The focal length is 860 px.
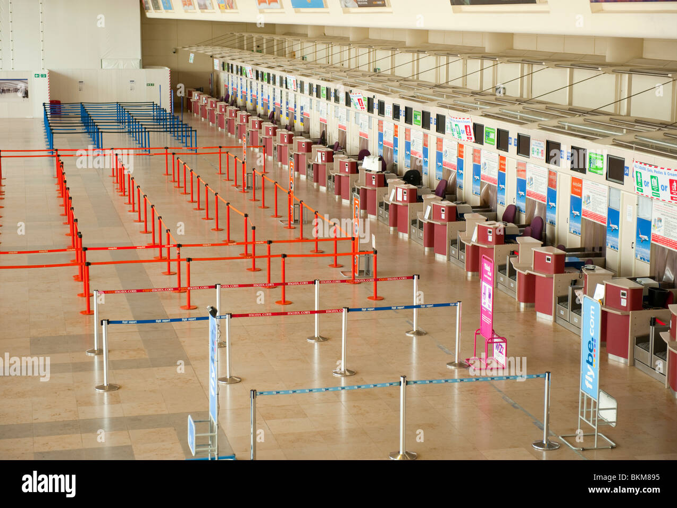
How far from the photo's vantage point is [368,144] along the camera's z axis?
24.8m

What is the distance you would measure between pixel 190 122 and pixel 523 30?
102 feet

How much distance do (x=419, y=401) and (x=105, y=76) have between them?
37734 mm

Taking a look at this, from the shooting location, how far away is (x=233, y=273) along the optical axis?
16818 mm

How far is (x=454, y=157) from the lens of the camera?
19.9m

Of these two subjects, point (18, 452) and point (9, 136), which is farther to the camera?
point (9, 136)

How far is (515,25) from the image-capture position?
13.6 m

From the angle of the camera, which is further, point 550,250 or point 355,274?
point 355,274

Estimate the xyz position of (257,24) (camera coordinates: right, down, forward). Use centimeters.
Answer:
(-474, -1334, 5017)

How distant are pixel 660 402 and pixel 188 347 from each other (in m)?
6.58

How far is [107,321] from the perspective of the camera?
10961 millimetres

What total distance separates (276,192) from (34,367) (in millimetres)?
10627

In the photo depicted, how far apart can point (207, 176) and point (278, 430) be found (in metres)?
18.4

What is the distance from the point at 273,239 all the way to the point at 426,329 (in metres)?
6.65

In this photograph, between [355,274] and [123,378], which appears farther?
[355,274]

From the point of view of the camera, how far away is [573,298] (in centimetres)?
1356

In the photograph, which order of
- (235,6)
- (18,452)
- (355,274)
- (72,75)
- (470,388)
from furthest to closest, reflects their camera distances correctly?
(72,75), (235,6), (355,274), (470,388), (18,452)

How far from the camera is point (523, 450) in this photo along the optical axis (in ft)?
31.1

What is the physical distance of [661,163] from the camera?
12.1 metres

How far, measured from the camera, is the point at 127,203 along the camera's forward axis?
2333 centimetres

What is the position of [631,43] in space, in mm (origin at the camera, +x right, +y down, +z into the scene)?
(5719, -4110, 16797)

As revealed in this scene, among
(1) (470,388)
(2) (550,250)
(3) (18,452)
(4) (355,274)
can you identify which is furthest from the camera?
(4) (355,274)

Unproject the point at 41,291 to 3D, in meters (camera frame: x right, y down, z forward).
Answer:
(-5.34, 0.67, 15.52)
